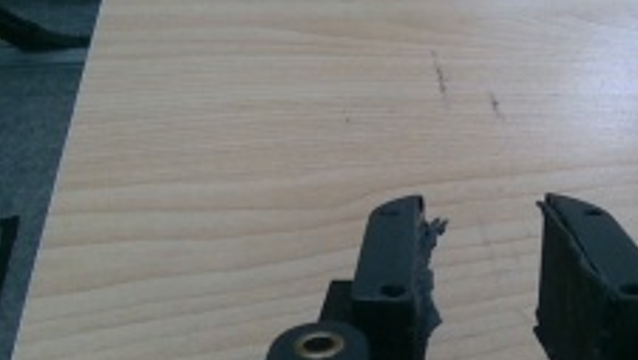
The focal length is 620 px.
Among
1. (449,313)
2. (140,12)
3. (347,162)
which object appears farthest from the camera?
(140,12)

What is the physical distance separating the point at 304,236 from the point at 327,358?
5.52 inches

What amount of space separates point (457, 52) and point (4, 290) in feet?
2.802

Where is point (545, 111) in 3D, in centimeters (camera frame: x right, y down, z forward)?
(9.5, -2.9, 24.8)

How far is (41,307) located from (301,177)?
9.1 cm

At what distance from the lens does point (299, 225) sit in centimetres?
21.2

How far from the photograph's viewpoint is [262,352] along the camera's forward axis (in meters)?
0.180

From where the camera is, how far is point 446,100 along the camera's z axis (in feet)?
0.836

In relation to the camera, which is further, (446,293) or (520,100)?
(520,100)

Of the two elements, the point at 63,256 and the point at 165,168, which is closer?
the point at 63,256

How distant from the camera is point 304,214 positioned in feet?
0.705

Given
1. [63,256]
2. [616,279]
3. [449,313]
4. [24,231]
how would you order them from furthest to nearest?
[24,231] > [63,256] > [449,313] > [616,279]

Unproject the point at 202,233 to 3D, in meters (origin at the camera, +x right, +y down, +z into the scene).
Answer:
(-0.037, 0.018, 0.211)

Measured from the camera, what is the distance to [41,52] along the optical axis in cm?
130.4

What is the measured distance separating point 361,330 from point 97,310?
0.138 meters

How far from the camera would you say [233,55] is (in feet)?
0.913

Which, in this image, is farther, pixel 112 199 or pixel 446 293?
pixel 112 199

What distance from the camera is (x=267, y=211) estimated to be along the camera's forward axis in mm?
217

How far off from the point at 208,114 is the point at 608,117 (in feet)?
0.538

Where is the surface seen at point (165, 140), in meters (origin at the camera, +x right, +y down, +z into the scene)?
(-0.056, -0.014, 0.242)

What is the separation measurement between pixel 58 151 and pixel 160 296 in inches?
39.42

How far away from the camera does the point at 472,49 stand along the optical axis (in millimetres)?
279

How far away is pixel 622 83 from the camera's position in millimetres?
261
